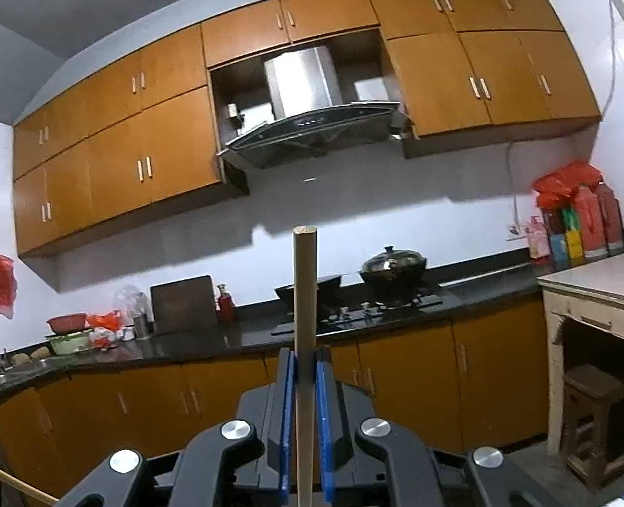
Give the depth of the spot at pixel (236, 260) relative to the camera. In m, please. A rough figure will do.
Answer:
1.98 m, roughly.
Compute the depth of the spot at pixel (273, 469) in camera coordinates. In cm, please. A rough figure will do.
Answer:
It's about 7 cm away.
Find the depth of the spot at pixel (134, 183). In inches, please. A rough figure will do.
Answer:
It's roughly 66 in from the lens.
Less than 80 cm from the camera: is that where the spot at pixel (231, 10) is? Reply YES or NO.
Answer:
NO
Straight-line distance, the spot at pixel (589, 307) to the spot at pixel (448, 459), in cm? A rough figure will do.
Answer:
That's roughly 113 cm.
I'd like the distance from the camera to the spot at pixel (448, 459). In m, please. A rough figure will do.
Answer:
I'd say 0.07 m.
